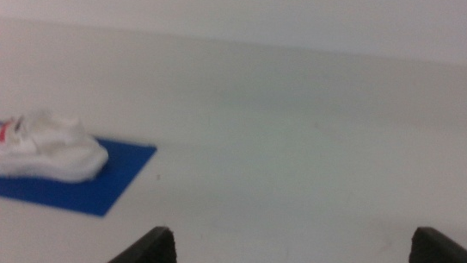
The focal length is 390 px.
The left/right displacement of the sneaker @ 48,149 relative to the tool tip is 204mm to the left.
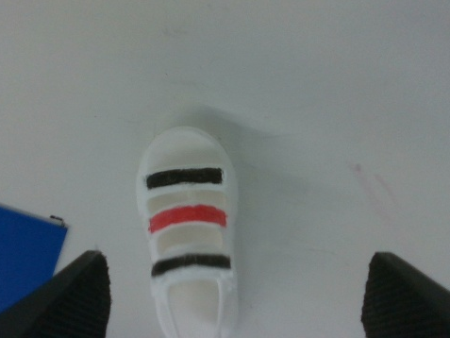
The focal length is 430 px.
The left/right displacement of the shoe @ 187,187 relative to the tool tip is 20mm to the left.
